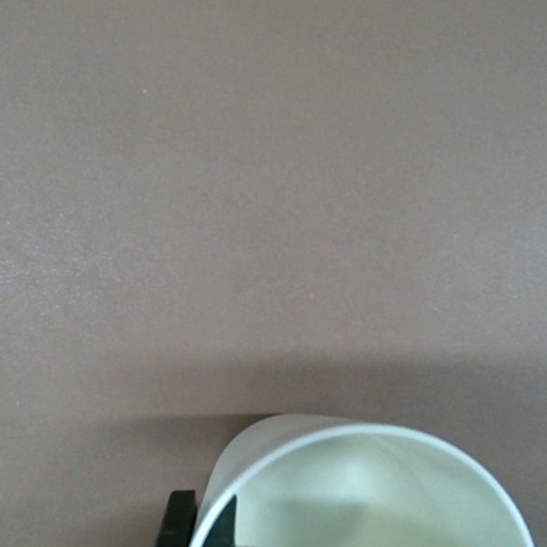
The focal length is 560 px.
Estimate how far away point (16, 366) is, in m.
0.19
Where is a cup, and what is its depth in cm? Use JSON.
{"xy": [381, 501], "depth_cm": 19.0}
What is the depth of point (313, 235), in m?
0.19
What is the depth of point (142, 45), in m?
0.19
